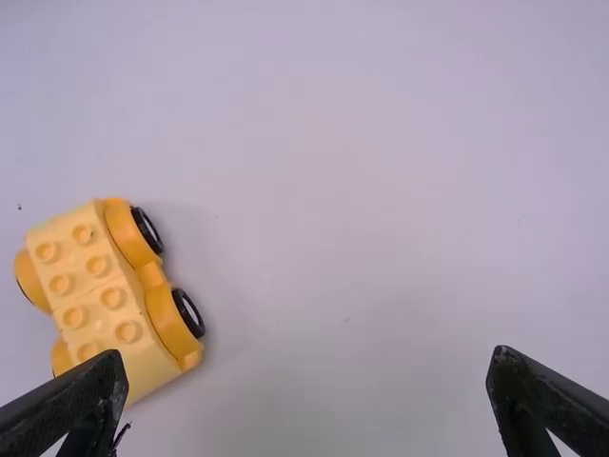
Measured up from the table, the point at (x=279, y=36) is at 0.0 centimetres.
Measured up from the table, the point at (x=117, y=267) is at 3.7 centimetres.
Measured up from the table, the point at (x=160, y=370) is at 2.8 centimetres.
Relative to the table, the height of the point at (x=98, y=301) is 4.1 centimetres.
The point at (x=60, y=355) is 3.1 centimetres above the table.
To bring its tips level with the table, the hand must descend 9.9 centimetres.
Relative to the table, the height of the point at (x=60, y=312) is 4.0 centimetres.
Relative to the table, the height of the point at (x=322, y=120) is 0.0 centimetres.
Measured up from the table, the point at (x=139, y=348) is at 3.8 centimetres.
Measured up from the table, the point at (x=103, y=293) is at 4.0 centimetres.
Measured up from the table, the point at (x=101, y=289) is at 3.9 centimetres.
